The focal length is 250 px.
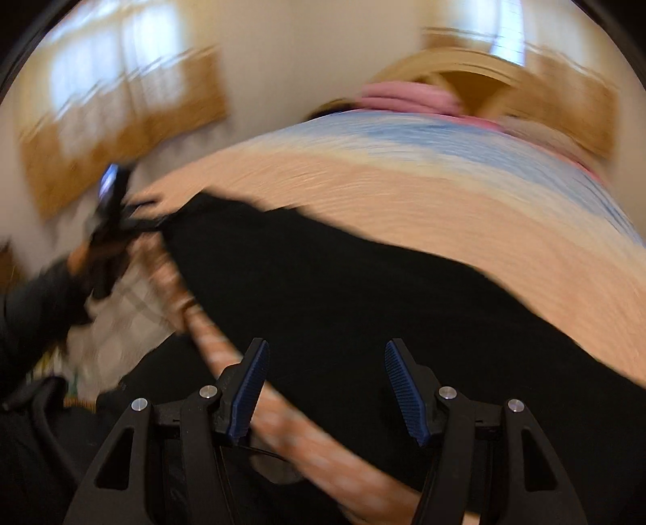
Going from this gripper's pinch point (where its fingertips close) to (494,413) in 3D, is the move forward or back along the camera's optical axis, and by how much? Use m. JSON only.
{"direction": "back", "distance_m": 0.073}

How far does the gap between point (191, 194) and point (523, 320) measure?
25.13 inches

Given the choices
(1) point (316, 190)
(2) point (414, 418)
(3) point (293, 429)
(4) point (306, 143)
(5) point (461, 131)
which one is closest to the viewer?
(2) point (414, 418)

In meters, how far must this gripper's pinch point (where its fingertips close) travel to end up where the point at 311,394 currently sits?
0.06

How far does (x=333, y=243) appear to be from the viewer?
0.25 meters

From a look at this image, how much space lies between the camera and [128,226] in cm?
26.6

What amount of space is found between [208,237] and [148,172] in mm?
1527

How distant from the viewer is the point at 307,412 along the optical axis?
0.15 metres

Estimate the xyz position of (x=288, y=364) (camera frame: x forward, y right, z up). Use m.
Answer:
(0.179, -0.027, -0.066)

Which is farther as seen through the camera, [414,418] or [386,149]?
[386,149]

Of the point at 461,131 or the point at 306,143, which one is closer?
the point at 306,143

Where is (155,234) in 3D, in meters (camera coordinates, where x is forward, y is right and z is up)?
(0.359, -0.299, 0.075)

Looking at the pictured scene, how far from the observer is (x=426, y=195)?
1.176 ft

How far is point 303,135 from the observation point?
2.628 ft

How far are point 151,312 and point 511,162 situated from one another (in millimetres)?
1639

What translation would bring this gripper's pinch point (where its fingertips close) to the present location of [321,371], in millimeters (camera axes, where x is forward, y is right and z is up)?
(39, -4, -30)

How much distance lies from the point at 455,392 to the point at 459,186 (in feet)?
1.40

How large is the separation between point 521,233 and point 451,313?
0.22 m

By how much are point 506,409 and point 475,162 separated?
0.64 metres

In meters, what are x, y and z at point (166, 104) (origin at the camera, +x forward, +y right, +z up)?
(1.048, -1.017, 1.105)

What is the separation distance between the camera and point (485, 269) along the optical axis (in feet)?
0.71

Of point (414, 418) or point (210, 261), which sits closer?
point (414, 418)

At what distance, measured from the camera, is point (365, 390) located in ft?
0.50

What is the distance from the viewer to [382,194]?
37.0 centimetres

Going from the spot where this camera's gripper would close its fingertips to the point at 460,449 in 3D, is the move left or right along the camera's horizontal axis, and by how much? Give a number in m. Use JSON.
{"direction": "right", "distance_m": 0.033}

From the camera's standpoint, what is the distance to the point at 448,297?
187 millimetres

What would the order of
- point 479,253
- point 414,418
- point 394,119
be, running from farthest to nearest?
1. point 394,119
2. point 479,253
3. point 414,418
